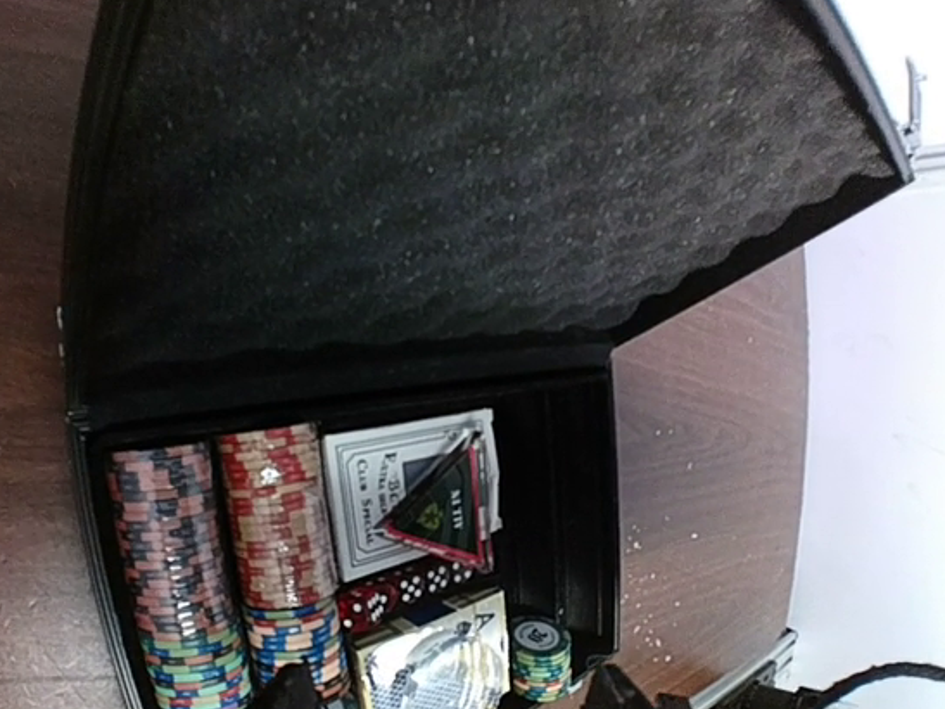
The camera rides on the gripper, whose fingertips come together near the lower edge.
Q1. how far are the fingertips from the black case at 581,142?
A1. 13.0 cm.

